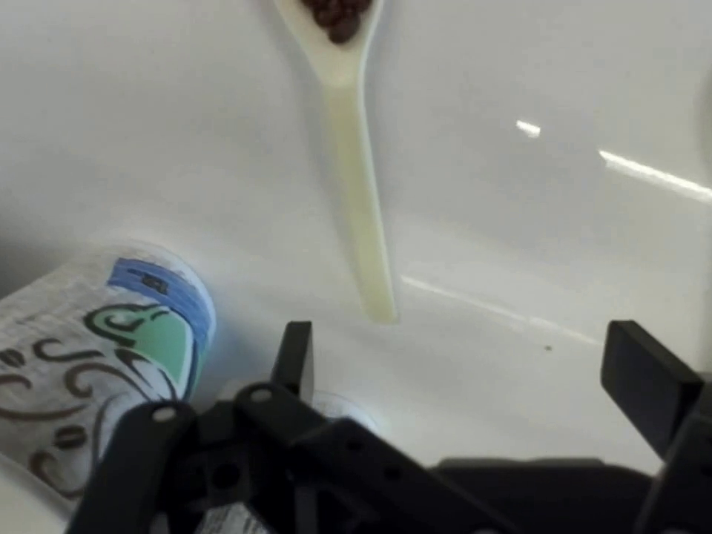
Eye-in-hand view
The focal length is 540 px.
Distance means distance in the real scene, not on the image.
direct distance the spot at (308, 37)–the spot at (278, 62)	0.015 meters
measured depth of the spot at (475, 345)	0.219 meters
estimated depth of the spot at (278, 62)	0.175 meters
the spot at (570, 309) depth value	0.207 meters
far object the spot at (466, 442) vs the spot at (308, 37)	the spot at (466, 442)
camera depth of the spot at (63, 185)	0.202 meters
est. distance the spot at (570, 309) to the spot at (475, 345)	0.039 meters
the spot at (466, 442) ↔ the spot at (63, 185) distance	0.196 meters
